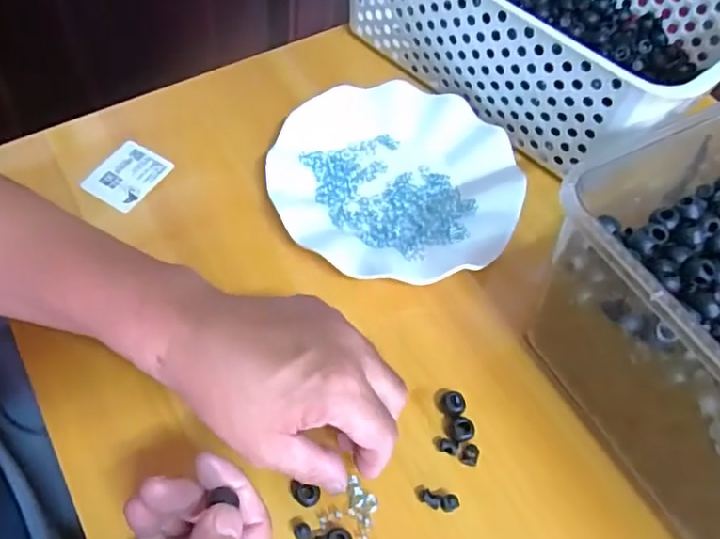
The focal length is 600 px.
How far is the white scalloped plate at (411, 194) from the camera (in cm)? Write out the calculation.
Endpoints: (265, 181), (525, 181)
Physical size ≈ 19.8 cm
Size in the image = 525 - 265 = 260 px
Distance = focal length · physical size / size in the image = 600 · 19.8 / 260 = 45.7 cm
